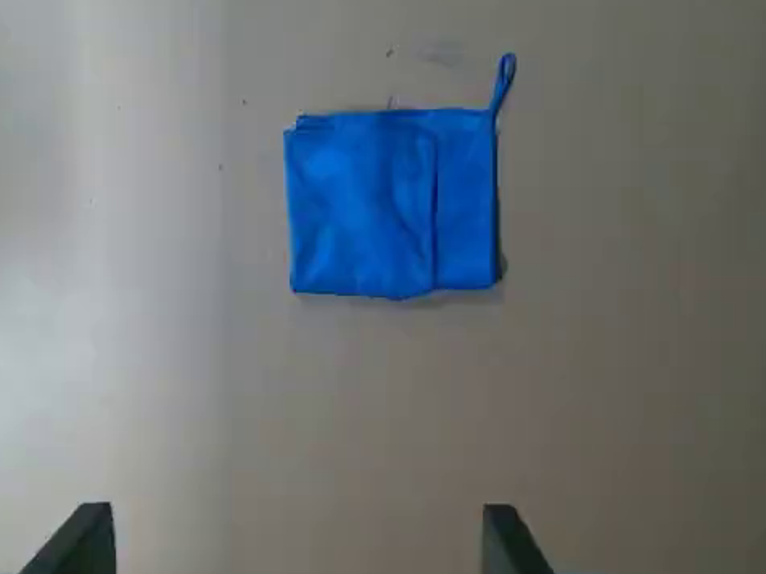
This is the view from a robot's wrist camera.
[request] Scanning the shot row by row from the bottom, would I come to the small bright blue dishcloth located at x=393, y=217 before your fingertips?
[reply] No.
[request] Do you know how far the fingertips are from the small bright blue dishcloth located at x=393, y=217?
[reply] 373 mm.
